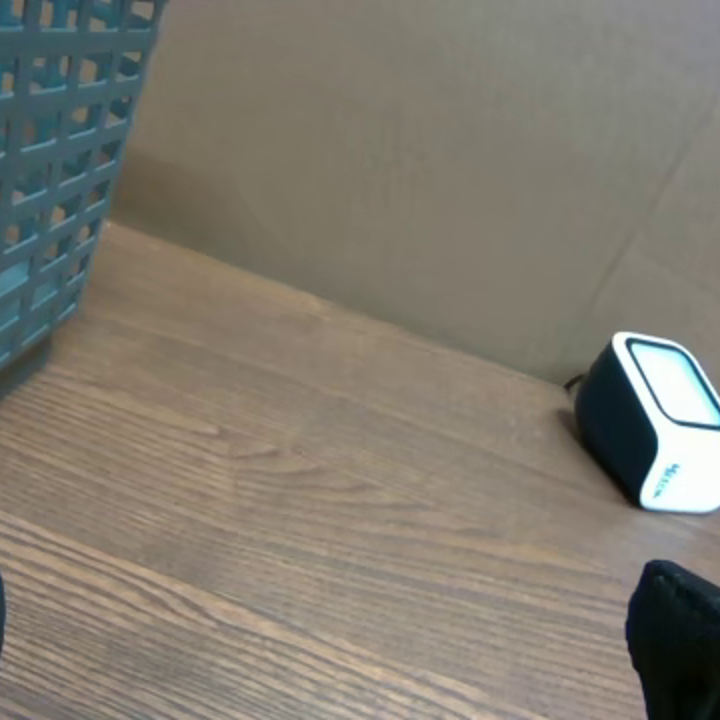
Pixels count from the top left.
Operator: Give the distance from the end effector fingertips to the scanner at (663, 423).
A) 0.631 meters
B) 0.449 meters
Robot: B
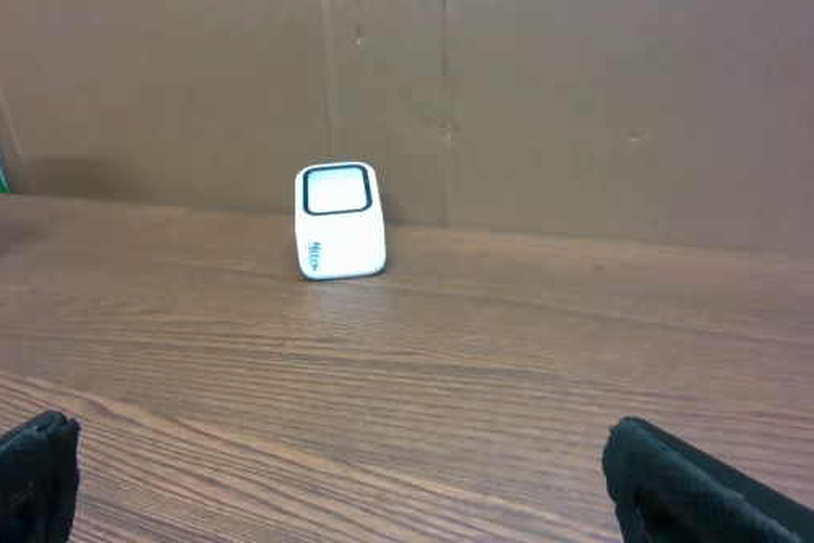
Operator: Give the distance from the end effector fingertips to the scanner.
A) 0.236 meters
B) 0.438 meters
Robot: B
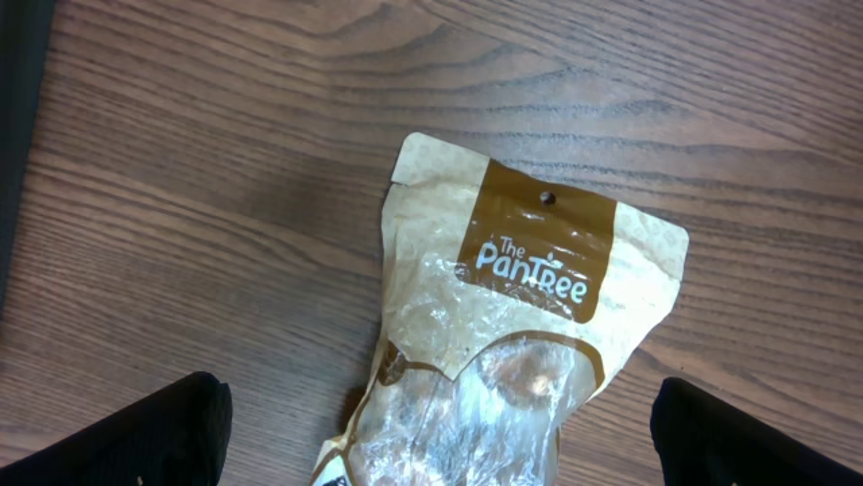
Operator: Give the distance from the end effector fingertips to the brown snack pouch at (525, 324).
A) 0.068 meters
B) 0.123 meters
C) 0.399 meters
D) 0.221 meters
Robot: B
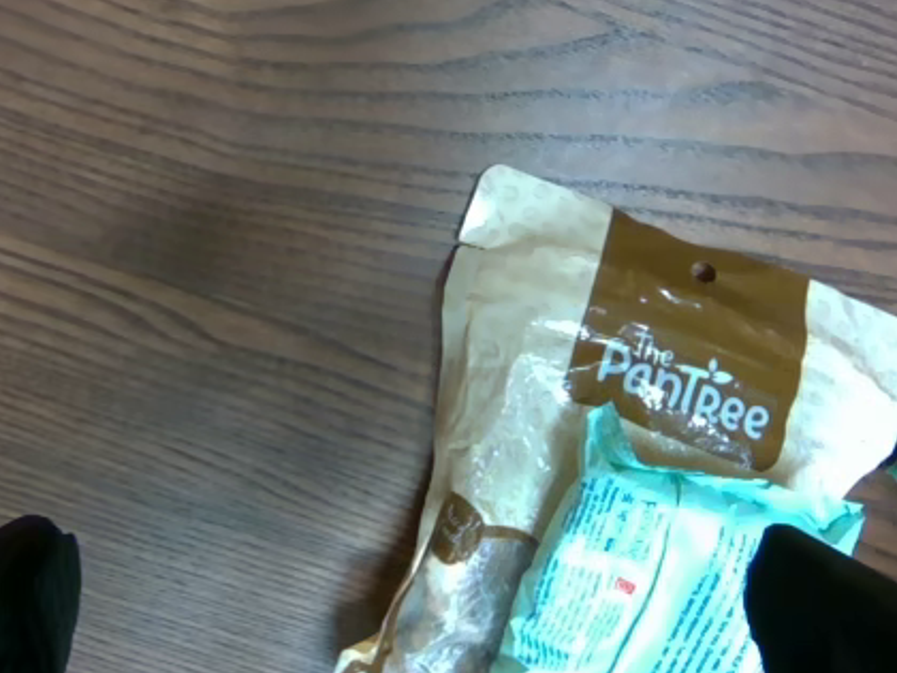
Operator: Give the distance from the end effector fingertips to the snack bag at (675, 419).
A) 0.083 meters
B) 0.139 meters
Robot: B
